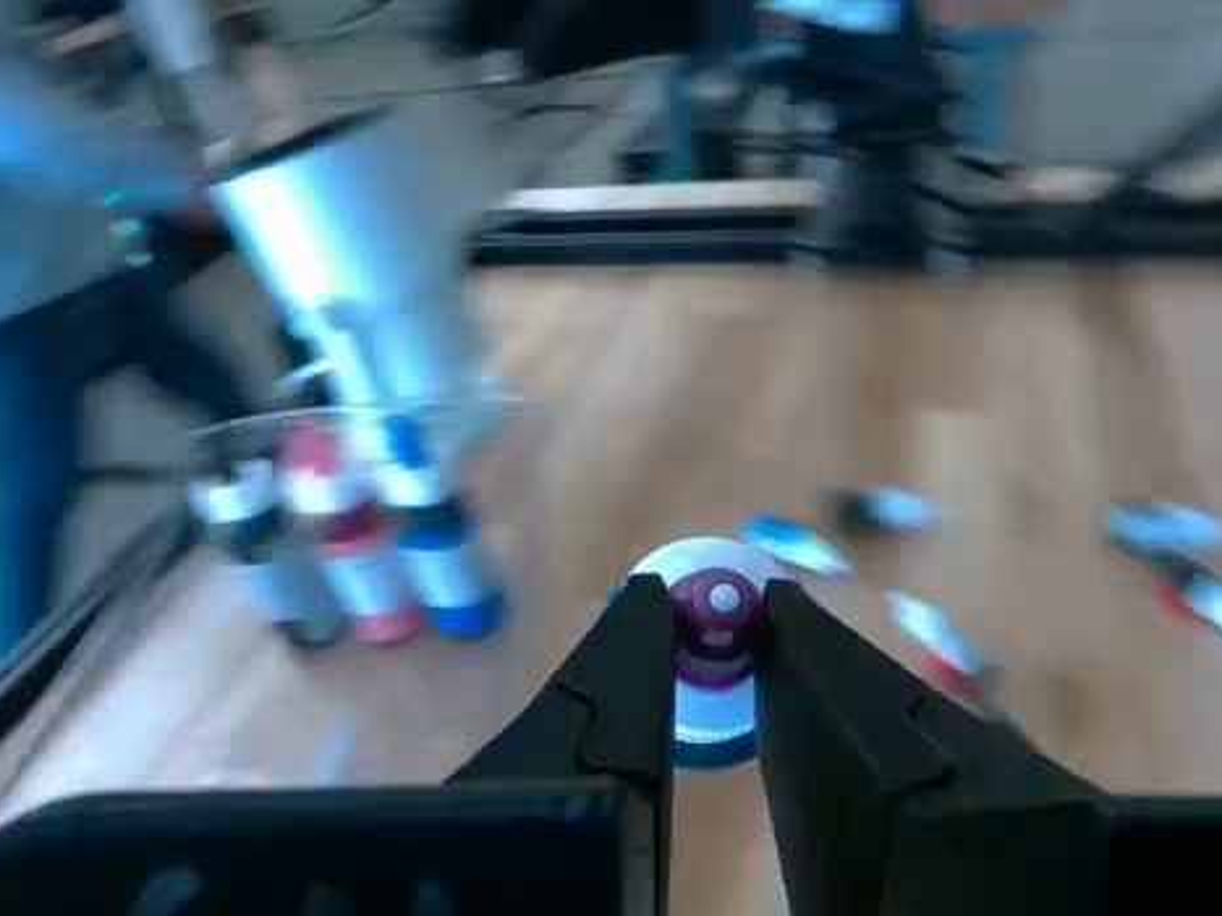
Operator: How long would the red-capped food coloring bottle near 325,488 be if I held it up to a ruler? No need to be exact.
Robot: 4 in.
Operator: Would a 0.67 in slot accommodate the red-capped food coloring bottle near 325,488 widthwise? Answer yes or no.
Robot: No.
